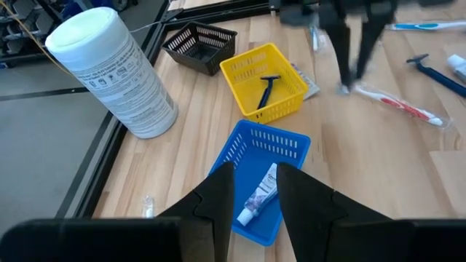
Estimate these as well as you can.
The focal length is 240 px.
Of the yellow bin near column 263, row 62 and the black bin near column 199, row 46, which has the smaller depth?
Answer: yellow bin
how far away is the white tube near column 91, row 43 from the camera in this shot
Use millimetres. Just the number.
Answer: 308
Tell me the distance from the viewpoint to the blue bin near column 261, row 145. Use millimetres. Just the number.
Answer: 386
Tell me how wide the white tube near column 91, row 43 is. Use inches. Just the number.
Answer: 3.9
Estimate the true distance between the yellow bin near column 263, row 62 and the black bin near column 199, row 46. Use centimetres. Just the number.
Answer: 21.2
